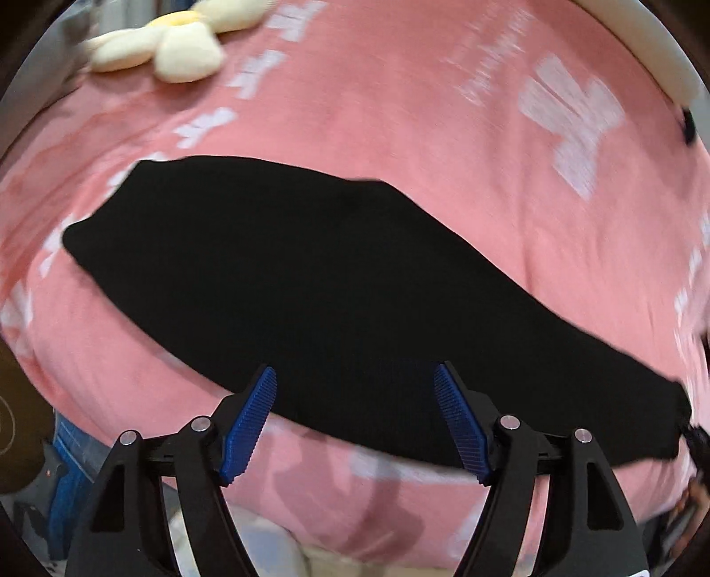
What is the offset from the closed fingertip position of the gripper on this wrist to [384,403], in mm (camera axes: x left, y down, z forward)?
(-18, 34, 43)

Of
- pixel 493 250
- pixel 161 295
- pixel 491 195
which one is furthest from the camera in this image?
pixel 491 195

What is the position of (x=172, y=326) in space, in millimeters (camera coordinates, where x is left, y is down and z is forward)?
(139, 20, 173)

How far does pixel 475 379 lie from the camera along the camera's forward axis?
0.200 m

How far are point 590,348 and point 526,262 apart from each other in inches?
6.23

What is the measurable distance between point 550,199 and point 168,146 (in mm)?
659

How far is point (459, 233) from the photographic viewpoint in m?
0.320

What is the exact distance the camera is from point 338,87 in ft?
1.150

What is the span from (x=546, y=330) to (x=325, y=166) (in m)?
0.325

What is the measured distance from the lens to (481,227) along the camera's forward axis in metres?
0.346

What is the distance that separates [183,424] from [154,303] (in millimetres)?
96

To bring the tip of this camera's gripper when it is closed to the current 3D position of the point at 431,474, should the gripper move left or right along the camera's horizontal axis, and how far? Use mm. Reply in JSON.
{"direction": "right", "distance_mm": 50}

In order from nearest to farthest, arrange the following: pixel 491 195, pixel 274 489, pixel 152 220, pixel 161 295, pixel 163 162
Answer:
pixel 274 489 → pixel 161 295 → pixel 152 220 → pixel 163 162 → pixel 491 195

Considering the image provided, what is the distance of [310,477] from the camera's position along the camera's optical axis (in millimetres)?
153

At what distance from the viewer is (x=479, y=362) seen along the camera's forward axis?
0.689ft

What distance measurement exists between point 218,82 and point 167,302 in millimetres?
495

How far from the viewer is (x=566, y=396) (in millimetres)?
214

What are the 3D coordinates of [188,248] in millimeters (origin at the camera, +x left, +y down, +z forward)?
(140, -42, 195)

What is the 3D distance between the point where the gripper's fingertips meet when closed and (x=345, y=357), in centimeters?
5.5

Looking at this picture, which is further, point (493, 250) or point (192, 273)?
point (493, 250)

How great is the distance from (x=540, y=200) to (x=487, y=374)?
35.6 centimetres

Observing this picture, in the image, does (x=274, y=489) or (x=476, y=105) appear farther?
(x=476, y=105)

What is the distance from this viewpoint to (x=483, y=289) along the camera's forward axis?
9.79 inches

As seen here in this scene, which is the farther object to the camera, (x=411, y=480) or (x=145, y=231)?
(x=145, y=231)

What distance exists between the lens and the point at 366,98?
1.155 feet

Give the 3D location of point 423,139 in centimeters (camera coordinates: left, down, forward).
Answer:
(-10.1, -24.5, 36.3)

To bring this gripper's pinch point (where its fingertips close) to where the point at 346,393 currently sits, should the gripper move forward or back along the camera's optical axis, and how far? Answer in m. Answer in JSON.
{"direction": "forward", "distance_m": 0.042}
